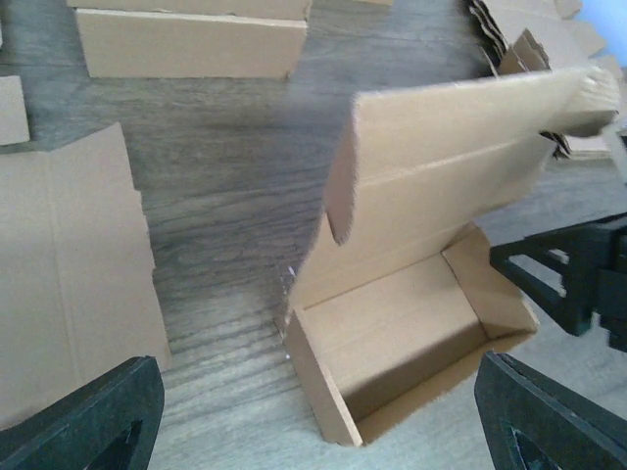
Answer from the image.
- The spot at pixel (357, 263) further away than the spot at pixel (228, 83)? (yes/no)
- No
- Looking at this photo, is the spot at pixel (290, 206) farther from the camera than the spot at pixel (291, 330)? (yes/no)
- Yes
- Is the spot at pixel (367, 303) less than 170mm out from the lens? (yes/no)
- No
- Given the spot at pixel (512, 402) and the spot at pixel (276, 170), return the one farther from the camera. Tell me briefly.
- Looks like the spot at pixel (276, 170).
